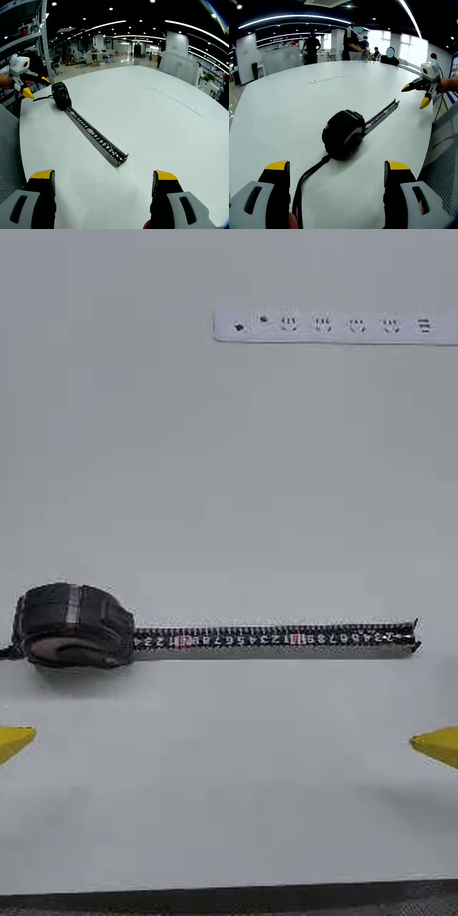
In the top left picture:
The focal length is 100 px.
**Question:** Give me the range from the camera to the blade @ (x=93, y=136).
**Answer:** Close to 8.2 in.

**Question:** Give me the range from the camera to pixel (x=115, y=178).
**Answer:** Close to 5.8 in.

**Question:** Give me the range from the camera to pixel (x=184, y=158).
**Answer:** Close to 6.7 in.

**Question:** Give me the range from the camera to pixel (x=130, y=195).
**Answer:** Close to 4.8 in.

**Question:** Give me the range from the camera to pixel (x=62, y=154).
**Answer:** Close to 6.8 in.

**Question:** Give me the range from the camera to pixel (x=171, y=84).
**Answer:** Close to 19.6 in.

